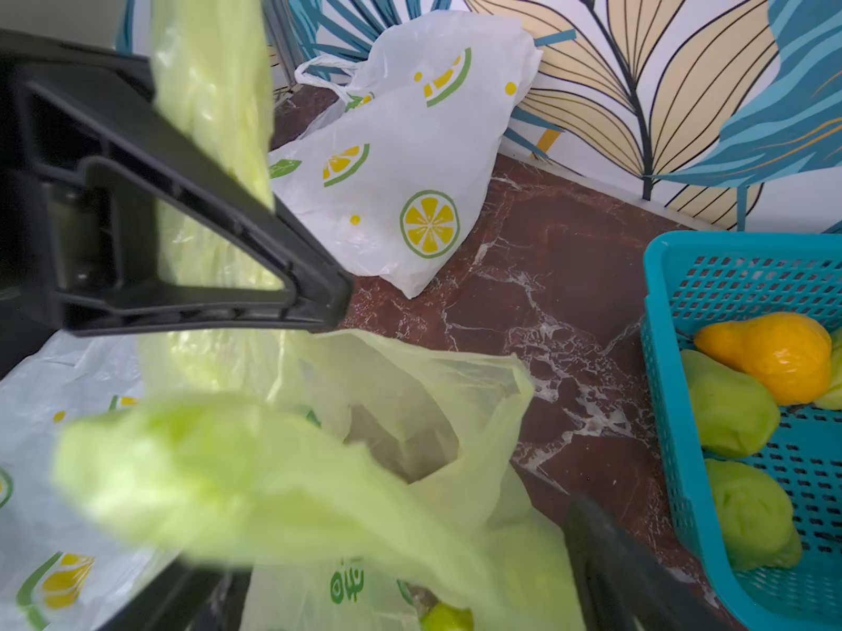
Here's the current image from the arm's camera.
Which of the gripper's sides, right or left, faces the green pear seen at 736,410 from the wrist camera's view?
Right.
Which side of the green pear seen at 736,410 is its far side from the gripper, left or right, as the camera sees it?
Right.
